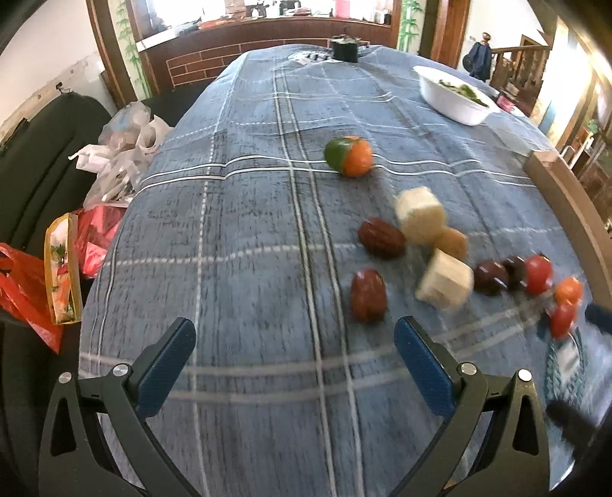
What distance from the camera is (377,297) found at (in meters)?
0.12

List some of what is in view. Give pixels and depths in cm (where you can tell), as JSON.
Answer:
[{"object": "blue plaid tablecloth", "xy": [249, 229], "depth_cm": 15.4}, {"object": "wooden counter", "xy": [267, 34]}]

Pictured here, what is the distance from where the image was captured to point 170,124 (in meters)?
0.68

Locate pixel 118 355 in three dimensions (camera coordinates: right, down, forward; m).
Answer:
(-0.109, 0.065, 0.106)

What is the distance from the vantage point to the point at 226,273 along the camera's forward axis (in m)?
0.14

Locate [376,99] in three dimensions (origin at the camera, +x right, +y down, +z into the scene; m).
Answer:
(0.115, -0.211, 0.265)

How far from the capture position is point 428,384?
0.07 m

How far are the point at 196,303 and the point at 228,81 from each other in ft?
1.14

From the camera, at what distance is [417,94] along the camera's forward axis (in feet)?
0.96

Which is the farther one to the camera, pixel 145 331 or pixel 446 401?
pixel 145 331

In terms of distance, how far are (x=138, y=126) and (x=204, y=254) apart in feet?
2.75

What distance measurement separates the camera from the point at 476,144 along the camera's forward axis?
228 mm

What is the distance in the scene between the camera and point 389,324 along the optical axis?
4.82 inches

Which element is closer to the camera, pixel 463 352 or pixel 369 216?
pixel 463 352

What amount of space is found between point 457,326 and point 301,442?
115mm

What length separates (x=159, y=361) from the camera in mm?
70

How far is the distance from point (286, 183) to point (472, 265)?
157 millimetres

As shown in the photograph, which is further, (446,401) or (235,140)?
(235,140)
